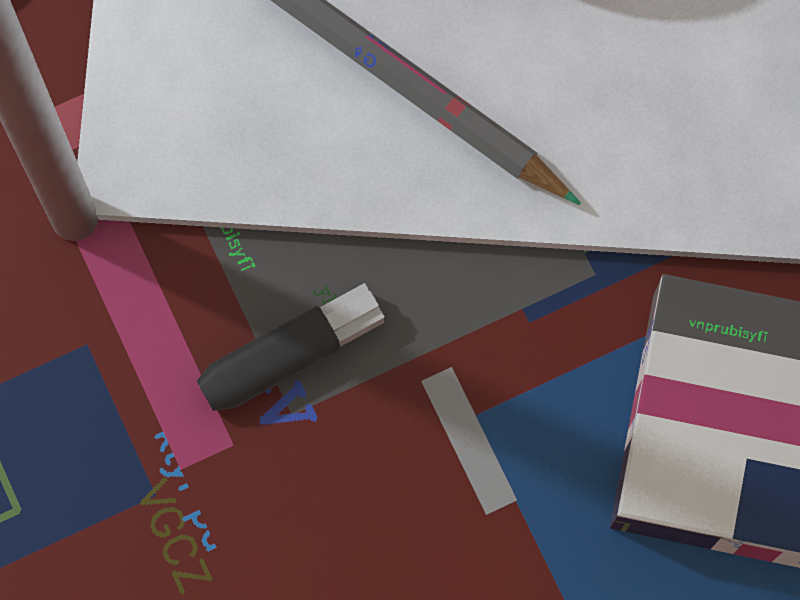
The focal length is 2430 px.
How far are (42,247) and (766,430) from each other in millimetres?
215

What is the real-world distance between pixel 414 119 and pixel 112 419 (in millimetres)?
124

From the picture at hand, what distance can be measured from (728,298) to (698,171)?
0.155 feet

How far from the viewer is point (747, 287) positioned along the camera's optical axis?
707 millimetres

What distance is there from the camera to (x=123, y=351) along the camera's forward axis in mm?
702

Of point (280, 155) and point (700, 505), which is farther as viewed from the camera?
point (280, 155)

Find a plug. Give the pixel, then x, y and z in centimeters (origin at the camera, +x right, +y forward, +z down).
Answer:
[289, 349], at (-3.1, 69.0, 1.4)

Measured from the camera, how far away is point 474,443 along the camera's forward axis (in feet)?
2.283

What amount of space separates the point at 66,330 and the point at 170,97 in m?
0.075

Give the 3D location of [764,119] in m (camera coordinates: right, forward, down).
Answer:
(0.107, 0.712, -0.053)

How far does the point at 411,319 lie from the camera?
0.704 metres

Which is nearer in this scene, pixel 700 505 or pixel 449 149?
pixel 700 505

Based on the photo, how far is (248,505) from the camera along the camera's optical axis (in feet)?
2.267

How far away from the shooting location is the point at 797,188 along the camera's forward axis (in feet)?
2.321

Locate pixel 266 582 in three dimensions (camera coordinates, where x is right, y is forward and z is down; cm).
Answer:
(-3.8, 68.6, 8.0)

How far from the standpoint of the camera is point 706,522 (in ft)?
2.180

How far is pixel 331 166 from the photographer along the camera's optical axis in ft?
2.323
